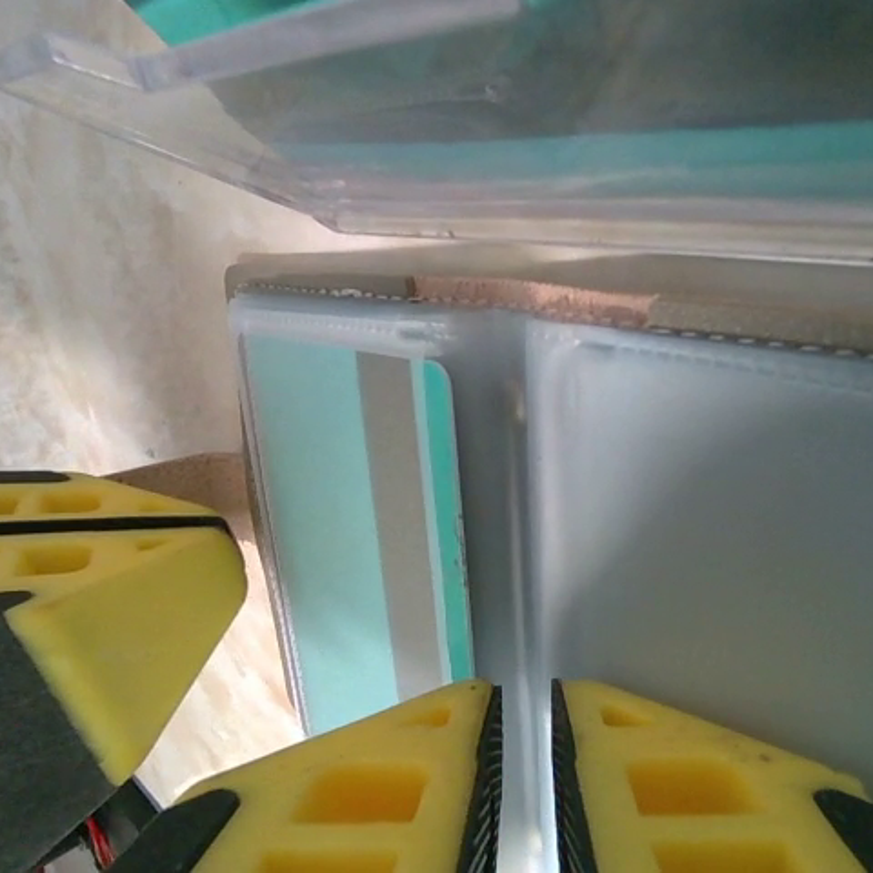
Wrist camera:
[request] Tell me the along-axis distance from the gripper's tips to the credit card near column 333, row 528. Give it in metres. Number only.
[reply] 0.031
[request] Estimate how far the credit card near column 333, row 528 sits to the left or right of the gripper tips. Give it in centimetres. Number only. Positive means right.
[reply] -3.2
